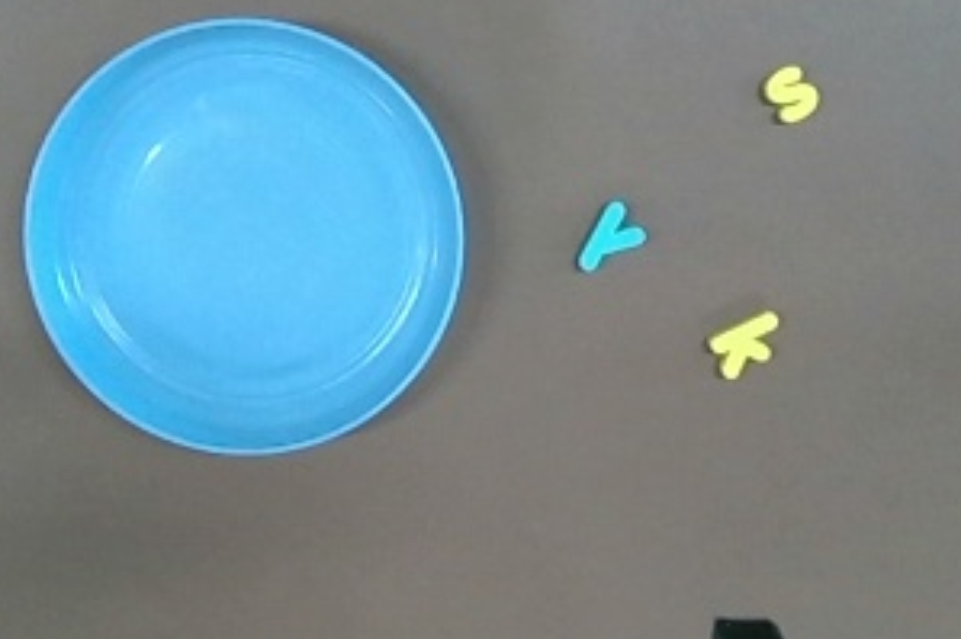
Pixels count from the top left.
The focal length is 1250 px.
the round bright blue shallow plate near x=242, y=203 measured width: 196 millimetres.
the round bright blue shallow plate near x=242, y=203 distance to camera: 577 millimetres.
